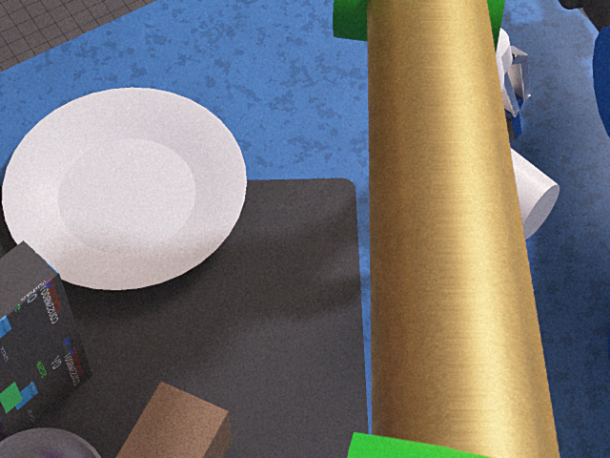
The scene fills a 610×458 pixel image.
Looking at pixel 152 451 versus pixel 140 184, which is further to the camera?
pixel 140 184

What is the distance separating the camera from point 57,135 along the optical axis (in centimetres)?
118.3

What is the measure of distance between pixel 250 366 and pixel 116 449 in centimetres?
12.6

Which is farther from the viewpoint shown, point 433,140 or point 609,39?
point 609,39

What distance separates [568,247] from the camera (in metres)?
1.134

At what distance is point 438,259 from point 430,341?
1.73 inches

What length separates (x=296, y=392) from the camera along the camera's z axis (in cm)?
106.2

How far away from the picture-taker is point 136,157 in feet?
3.878

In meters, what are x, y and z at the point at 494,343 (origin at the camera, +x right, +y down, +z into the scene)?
(0.068, 0.041, 0.472)

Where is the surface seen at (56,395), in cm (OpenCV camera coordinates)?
(-19.7, 13.2, 104.4)

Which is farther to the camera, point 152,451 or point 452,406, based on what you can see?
point 152,451

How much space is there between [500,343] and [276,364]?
61.3 cm

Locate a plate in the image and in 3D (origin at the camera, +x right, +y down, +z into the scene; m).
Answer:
(125, 188), at (-0.159, -0.036, 1.164)

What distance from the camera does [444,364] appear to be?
0.463 meters

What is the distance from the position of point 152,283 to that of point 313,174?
0.184m

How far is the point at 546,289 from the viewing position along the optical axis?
111.2 centimetres

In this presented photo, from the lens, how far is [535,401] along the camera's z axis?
1.511 feet

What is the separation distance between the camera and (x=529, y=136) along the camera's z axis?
47.12 inches
